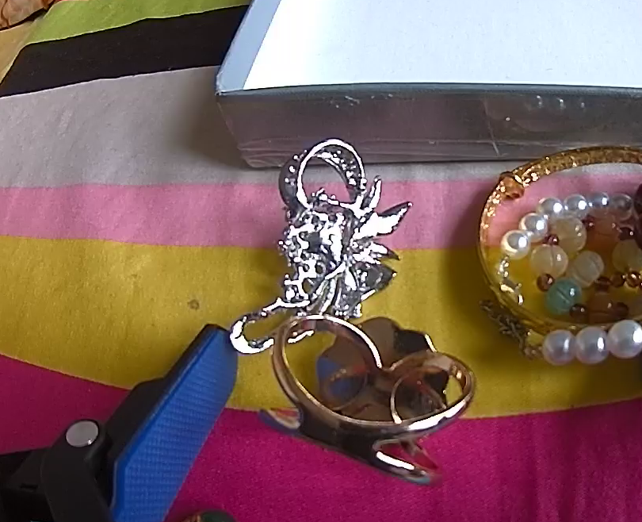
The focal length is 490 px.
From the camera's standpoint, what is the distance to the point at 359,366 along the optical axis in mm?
106

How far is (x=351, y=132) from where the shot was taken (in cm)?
13.1

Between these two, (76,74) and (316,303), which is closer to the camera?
(316,303)

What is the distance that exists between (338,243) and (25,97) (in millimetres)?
207

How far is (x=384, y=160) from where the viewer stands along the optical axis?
139mm

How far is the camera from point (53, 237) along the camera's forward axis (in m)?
0.16

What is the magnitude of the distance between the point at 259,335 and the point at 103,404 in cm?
5.4

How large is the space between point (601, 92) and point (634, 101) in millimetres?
11

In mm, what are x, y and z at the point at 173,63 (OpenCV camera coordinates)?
(-69, -83, 196)

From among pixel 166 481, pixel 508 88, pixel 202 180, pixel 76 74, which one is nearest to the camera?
pixel 166 481

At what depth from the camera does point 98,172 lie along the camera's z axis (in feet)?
0.56

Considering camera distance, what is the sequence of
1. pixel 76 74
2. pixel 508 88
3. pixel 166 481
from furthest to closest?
pixel 76 74 > pixel 508 88 > pixel 166 481

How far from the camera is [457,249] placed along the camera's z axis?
0.12 m

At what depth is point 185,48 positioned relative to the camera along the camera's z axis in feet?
0.66

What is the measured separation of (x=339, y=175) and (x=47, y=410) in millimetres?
116

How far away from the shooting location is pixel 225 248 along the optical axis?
14.3 centimetres

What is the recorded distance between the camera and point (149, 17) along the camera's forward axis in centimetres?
22.4

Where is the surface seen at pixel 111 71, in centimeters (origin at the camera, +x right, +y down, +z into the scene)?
(-10.5, -8.4, 20.7)

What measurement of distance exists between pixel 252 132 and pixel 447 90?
56 mm

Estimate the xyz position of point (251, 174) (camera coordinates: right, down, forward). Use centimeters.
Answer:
(-2.3, -2.7, 15.4)

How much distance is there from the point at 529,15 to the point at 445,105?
88 mm

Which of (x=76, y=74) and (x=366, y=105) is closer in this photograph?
(x=366, y=105)

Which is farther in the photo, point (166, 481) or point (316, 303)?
point (316, 303)
